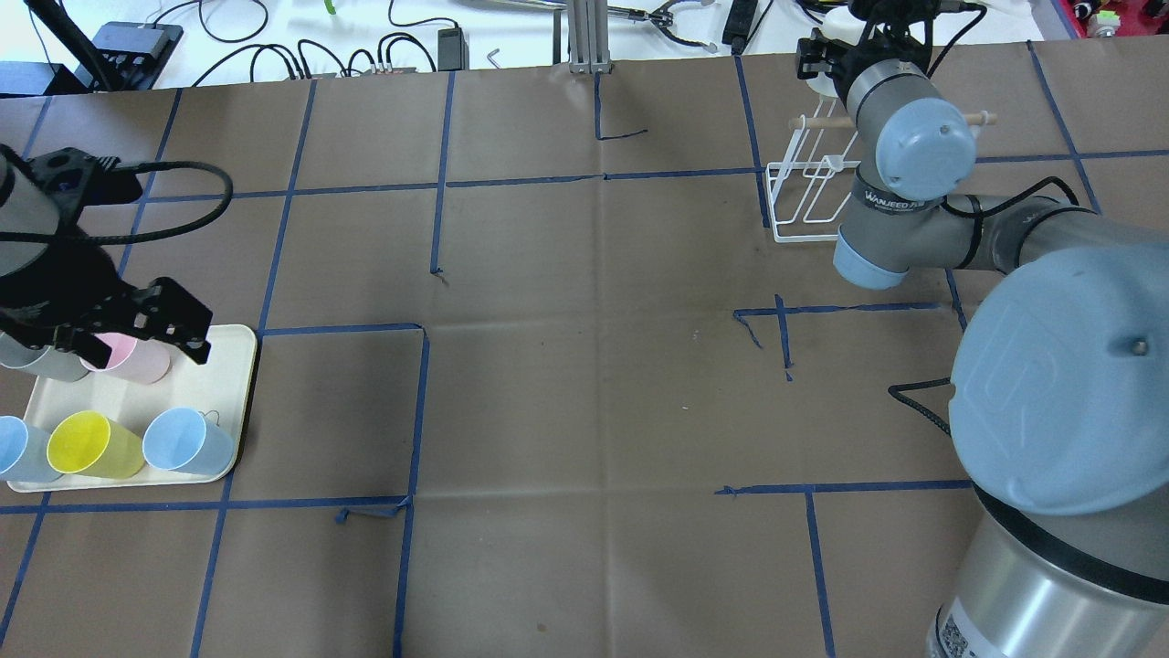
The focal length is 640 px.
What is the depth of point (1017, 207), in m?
0.589
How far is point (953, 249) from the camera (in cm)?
61.8
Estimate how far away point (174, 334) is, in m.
0.530
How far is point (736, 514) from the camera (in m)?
0.769
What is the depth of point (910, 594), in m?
0.721
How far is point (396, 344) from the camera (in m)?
0.885
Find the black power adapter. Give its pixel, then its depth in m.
(452, 48), 1.210 m
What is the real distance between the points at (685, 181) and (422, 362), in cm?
47.2
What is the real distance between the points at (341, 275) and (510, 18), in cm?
64.1
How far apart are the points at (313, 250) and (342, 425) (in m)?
0.283
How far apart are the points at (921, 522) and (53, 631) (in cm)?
103.4
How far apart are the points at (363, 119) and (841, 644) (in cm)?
101.8
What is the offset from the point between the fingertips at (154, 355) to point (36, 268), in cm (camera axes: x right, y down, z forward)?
2.0, -6.6, -14.7
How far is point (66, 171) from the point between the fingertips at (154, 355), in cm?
17.8
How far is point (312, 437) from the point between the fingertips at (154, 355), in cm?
28.4
